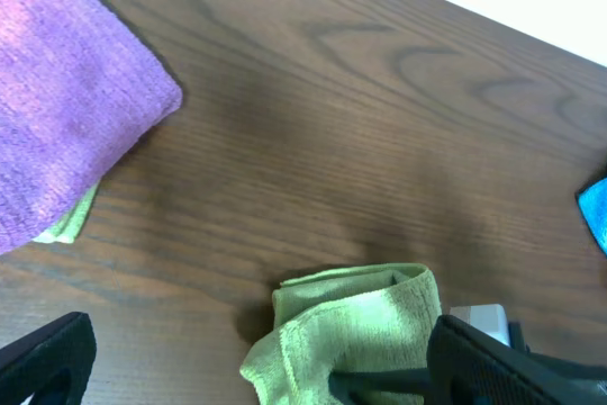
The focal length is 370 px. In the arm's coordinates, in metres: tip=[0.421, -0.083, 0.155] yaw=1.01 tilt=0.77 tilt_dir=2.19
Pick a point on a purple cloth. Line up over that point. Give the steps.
Purple cloth: pixel (34, 89)
Spot straight below the gripper: (170, 308)
Offset right in the image ≈ -0.086 m
Offset up in the image ≈ 0.115 m
Image right, in the arm's axes = (cos(yaw), sin(yaw)) = (cos(1.01), sin(1.01)) = (0.532, 0.847)
Image up, in the arm's axes = (-sin(yaw), cos(yaw)) = (-0.847, 0.532)
Move = offset right × image right + offset up × image up = -0.086 × (0.532, 0.847) + 0.115 × (-0.847, 0.532) = (-0.143, -0.012) m
Target = tip + move = (0.421, -0.083) + (-0.143, -0.012) = (0.278, -0.095) m
Distance to move = √((-0.143)² + (-0.012)²) = 0.144 m
Lined up already (within 0.02 m)? 0.144 ≥ 0.02, so no
